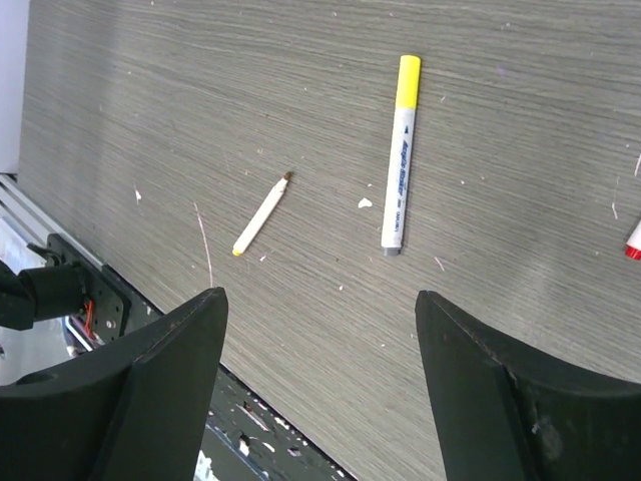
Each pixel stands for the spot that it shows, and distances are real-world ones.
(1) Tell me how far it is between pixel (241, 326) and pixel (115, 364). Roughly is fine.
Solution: Somewhere around 30cm.
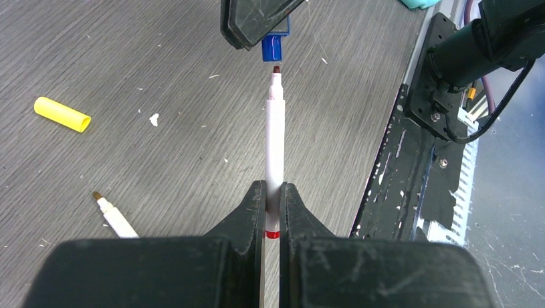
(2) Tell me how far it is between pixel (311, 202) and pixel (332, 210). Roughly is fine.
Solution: Somewhere around 2cm.
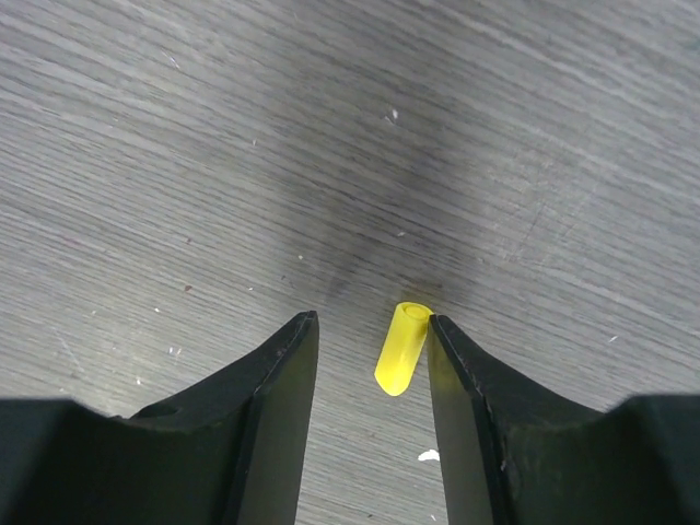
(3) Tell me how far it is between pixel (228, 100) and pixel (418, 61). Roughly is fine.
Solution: Somewhere around 5cm.
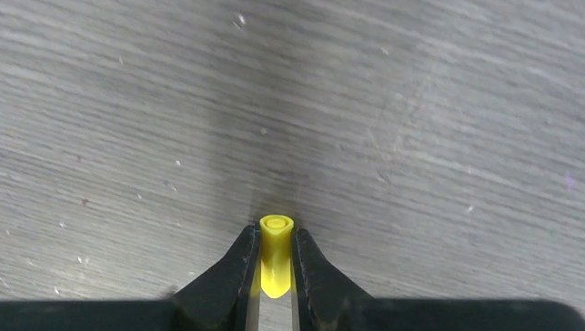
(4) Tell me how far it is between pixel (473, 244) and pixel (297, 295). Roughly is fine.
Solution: Somewhere around 9cm.
